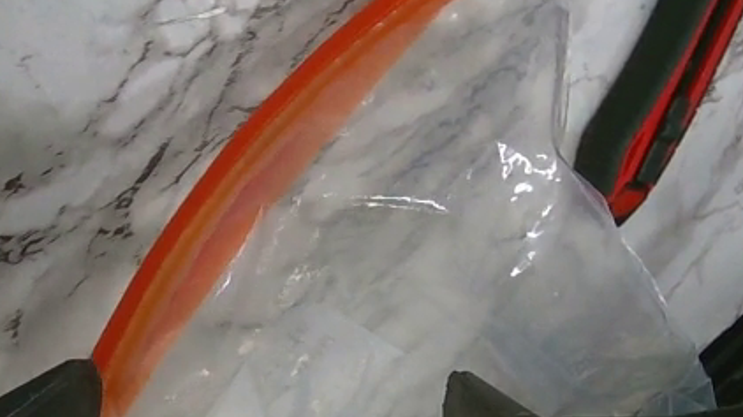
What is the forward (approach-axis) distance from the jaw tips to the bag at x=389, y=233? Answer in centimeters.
8 centimeters from the fingertips.

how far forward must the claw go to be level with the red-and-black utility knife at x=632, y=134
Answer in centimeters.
About 12 centimeters along the axis.

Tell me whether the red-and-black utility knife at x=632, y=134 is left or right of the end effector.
Right, judging by the image.

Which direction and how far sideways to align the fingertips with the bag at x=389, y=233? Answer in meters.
It comes to 0.04 meters to the right.

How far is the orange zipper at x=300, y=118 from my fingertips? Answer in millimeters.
roughly 74 millimeters

